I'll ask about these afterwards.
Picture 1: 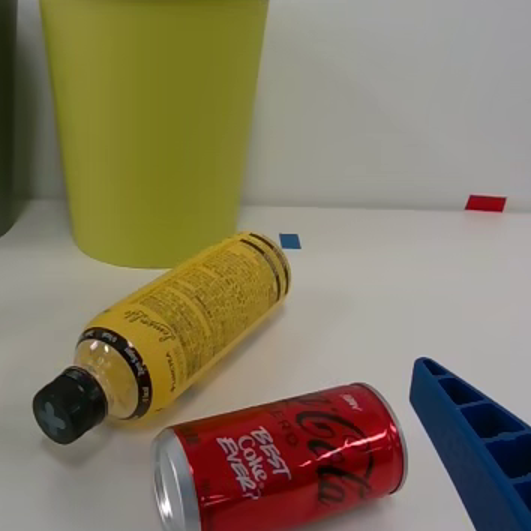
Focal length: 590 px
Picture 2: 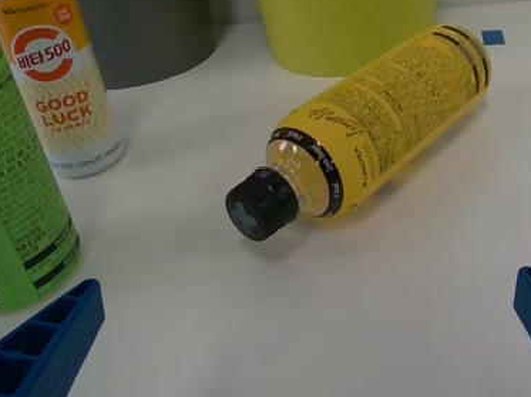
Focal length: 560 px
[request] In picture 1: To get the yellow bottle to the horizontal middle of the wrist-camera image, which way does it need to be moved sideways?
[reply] right
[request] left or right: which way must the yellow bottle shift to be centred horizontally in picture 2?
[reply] left
